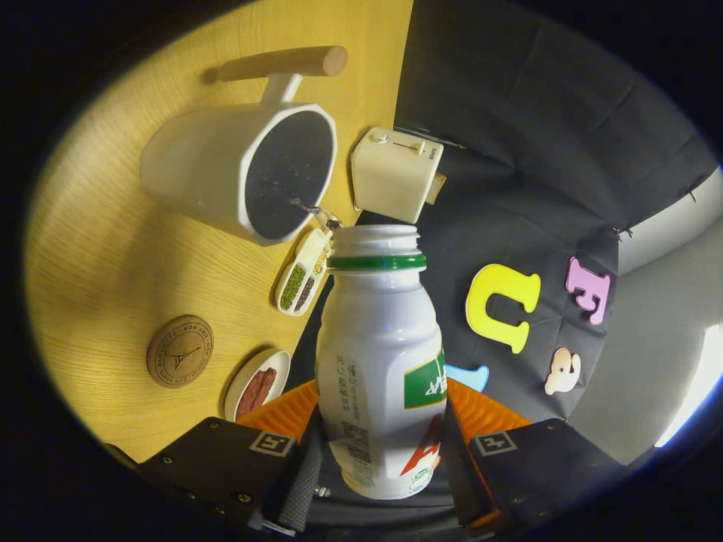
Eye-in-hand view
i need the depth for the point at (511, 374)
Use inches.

24.4 inches from the camera.

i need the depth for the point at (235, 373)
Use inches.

11.0 inches from the camera.

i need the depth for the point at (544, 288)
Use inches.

26.4 inches from the camera.

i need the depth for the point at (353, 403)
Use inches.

3.2 inches from the camera.

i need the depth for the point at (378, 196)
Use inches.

18.3 inches from the camera.

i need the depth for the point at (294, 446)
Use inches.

2.5 inches from the camera.

